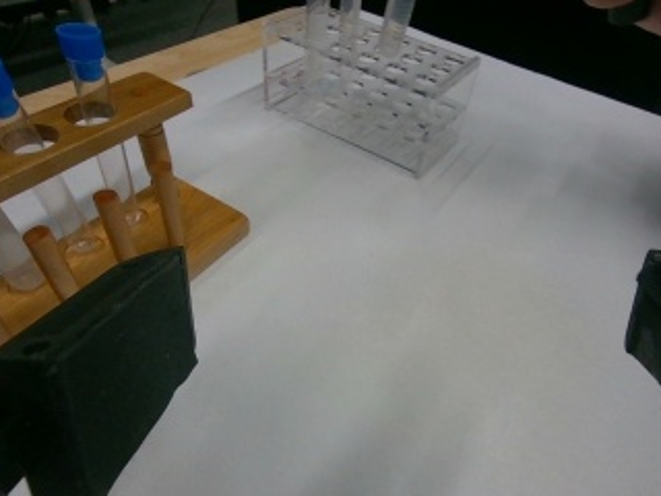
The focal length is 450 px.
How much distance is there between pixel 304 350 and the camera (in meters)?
0.234

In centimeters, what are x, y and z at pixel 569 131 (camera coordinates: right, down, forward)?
(23.2, -11.4, 41.7)

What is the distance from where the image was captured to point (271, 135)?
0.372 m

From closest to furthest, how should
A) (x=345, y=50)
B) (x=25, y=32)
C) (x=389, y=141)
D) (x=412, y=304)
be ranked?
(x=412, y=304) → (x=345, y=50) → (x=389, y=141) → (x=25, y=32)

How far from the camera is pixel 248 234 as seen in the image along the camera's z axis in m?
0.291

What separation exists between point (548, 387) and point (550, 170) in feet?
0.697

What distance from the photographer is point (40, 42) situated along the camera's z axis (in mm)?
1751

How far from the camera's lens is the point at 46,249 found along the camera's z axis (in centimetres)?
18.2

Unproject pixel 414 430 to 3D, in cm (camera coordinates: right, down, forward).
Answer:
(3.9, 8.6, 20.7)

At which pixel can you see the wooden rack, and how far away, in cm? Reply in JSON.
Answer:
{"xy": [63, 133], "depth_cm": 20.6}

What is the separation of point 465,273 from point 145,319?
0.235 metres

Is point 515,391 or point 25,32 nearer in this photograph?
point 515,391

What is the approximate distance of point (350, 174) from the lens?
1.126ft

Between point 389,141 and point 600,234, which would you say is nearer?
point 600,234

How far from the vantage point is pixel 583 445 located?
0.205 m

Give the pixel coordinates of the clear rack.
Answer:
(374, 87)

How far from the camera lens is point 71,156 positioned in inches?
7.98

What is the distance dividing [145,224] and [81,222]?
0.114 feet

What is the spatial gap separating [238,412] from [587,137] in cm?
39.7
